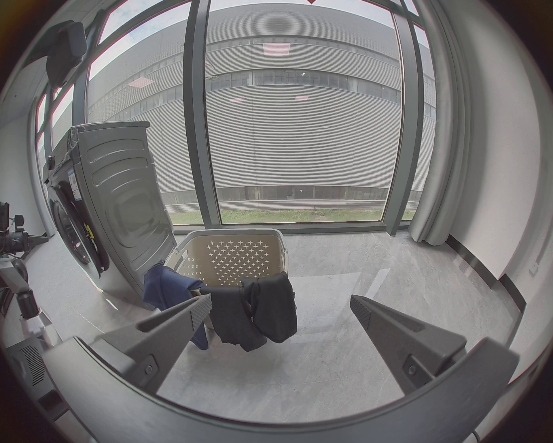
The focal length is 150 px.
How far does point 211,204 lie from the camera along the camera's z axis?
1.03 meters

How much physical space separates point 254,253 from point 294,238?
1.812ft

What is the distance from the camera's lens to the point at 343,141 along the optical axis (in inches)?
35.99

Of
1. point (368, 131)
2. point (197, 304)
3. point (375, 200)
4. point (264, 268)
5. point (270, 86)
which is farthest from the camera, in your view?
point (375, 200)

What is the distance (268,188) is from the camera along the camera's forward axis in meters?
1.08

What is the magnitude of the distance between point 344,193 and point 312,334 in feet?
3.21

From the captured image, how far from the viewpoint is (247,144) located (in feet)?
3.05

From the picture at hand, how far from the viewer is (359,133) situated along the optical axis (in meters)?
0.88

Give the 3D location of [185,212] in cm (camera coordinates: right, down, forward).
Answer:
(-76.6, -7.6, 113.6)

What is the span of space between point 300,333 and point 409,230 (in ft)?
4.00

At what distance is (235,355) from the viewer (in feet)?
1.42

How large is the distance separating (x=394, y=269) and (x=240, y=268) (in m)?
0.92

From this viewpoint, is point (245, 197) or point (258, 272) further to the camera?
point (245, 197)

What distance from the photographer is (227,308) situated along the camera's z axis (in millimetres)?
354

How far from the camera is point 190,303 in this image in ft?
0.28

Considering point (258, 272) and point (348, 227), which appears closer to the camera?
point (258, 272)

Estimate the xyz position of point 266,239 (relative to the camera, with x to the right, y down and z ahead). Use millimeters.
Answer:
(-39, 70, 573)

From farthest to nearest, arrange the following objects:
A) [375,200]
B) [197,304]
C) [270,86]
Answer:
[375,200], [270,86], [197,304]

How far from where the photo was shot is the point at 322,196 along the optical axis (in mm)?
1113

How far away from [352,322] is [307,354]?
0.24 meters

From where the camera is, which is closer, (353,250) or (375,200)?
(353,250)

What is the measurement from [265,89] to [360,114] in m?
0.65

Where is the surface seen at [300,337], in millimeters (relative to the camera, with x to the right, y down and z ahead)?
(95, 462, 499)
